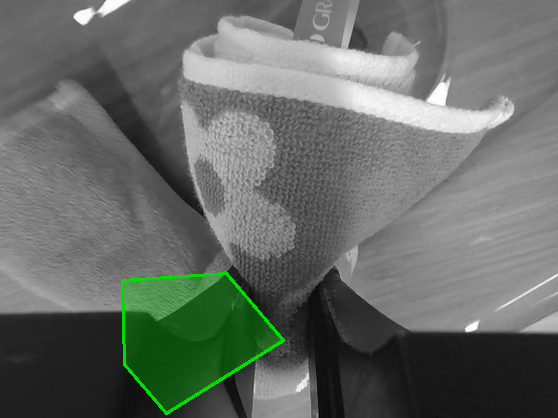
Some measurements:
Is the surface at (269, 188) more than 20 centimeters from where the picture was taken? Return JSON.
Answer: {"estimate": false}
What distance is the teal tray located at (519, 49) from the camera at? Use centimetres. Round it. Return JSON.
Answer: {"estimate_cm": 18}
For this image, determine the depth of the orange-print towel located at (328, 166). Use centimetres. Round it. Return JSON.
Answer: {"estimate_cm": 9}
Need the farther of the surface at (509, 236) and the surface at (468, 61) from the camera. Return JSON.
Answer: {"estimate": "surface at (509, 236)"}
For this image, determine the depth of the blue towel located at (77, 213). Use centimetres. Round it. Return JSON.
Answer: {"estimate_cm": 19}
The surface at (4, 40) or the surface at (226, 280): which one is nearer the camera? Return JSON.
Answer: {"estimate": "surface at (226, 280)"}
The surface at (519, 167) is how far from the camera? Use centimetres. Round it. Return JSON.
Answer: {"estimate_cm": 21}
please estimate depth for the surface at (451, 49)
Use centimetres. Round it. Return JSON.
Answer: {"estimate_cm": 19}
